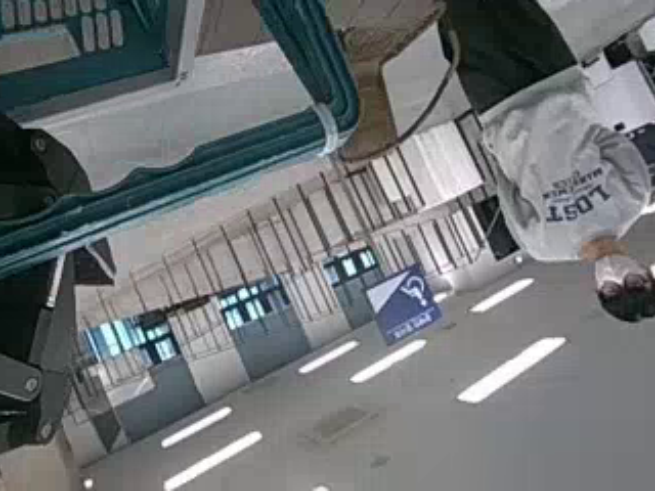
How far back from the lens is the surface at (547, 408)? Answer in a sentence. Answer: Relative to the camera, the surface at (547, 408) sits at a depth of 3.24 m.
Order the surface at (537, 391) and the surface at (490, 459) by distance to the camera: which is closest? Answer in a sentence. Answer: Comparing the surface at (537, 391) and the surface at (490, 459), the smaller distance from the camera belongs to the surface at (490, 459).
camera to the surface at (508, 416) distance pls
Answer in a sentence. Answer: From where the picture was taken, the surface at (508, 416) is about 3.34 m away.
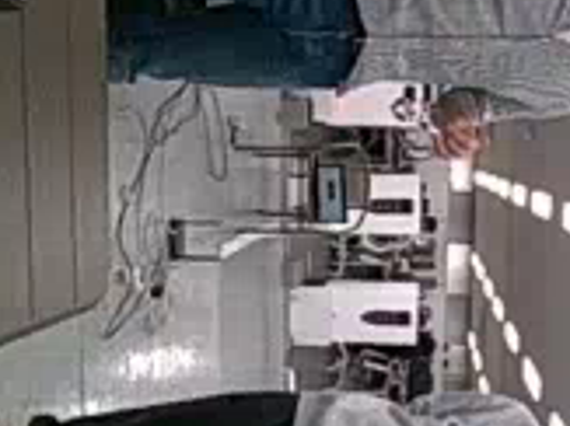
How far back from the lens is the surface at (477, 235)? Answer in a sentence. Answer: Relative to the camera, the surface at (477, 235) sits at a depth of 8.89 m.
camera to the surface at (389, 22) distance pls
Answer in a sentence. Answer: From where the picture was taken, the surface at (389, 22) is about 1.56 m away.
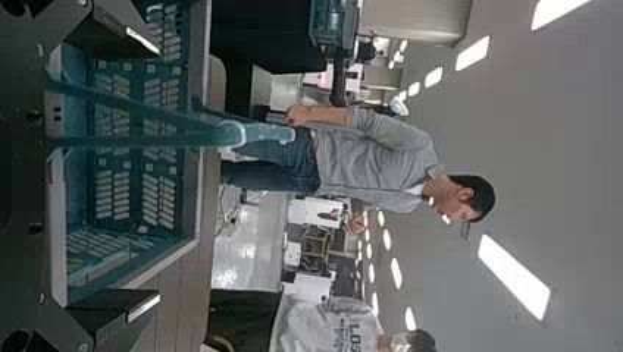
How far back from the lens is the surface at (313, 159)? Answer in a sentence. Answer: Relative to the camera, the surface at (313, 159) sits at a depth of 1.57 m.
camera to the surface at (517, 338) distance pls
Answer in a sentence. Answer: From where the picture was taken, the surface at (517, 338) is about 2.72 m away.
